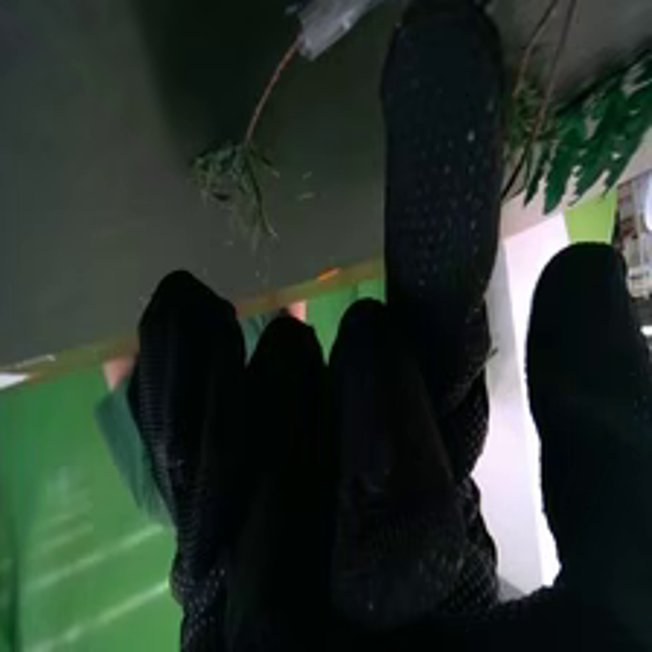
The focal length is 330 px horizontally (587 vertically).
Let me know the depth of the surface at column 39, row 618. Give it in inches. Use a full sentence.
The surface at column 39, row 618 sits 41.7 inches from the camera.
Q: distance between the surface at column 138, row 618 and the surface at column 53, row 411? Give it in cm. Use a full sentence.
The Euclidean distance from the surface at column 138, row 618 to the surface at column 53, row 411 measures 49.7 centimeters.
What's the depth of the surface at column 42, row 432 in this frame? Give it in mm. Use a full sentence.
Measured from the camera, the surface at column 42, row 432 is 1084 millimeters away.
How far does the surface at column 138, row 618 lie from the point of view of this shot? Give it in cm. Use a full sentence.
Relative to the camera, the surface at column 138, row 618 sits at a depth of 116.7 centimeters.
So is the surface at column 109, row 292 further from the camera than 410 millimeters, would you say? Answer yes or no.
no
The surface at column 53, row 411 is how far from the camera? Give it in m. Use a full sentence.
Seen from the camera, the surface at column 53, row 411 lies at a depth of 1.097 meters.
